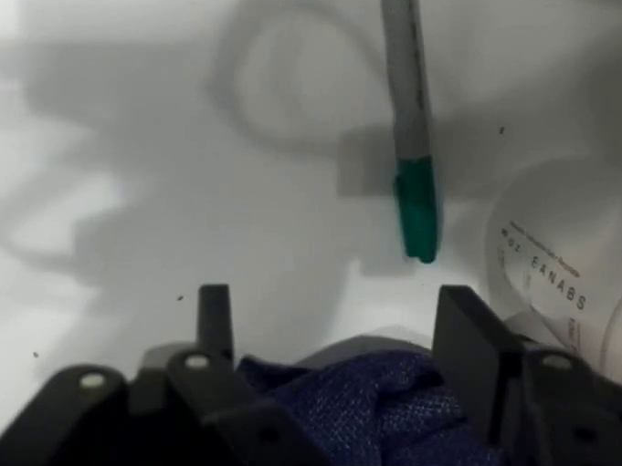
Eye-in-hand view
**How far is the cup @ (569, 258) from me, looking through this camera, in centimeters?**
26.4 cm

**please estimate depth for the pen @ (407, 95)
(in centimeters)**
28.8 cm

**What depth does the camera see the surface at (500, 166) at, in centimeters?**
31.2 cm

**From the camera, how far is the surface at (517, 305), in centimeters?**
34.4 cm

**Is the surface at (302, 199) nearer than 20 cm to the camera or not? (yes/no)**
no

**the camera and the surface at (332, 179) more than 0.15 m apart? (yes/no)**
yes

